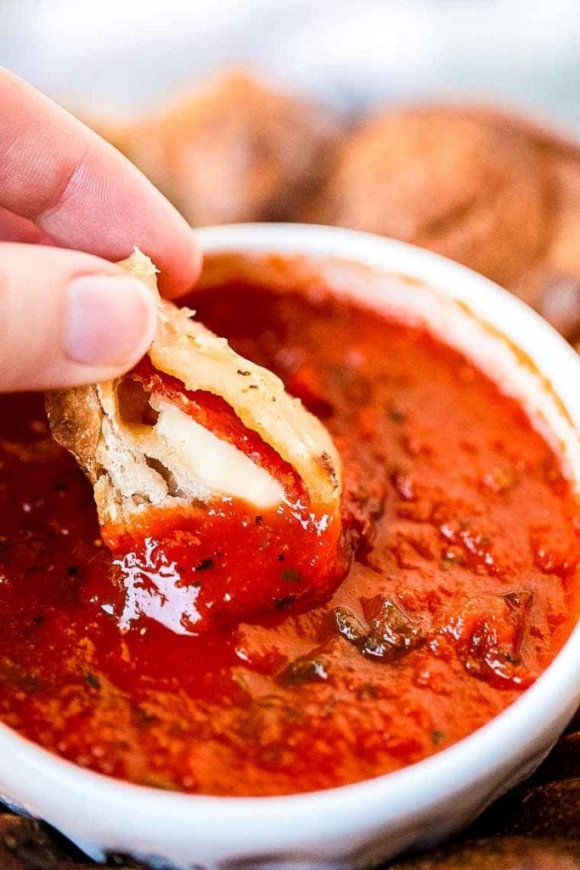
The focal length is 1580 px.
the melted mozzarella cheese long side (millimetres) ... 23
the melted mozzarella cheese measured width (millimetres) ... 10
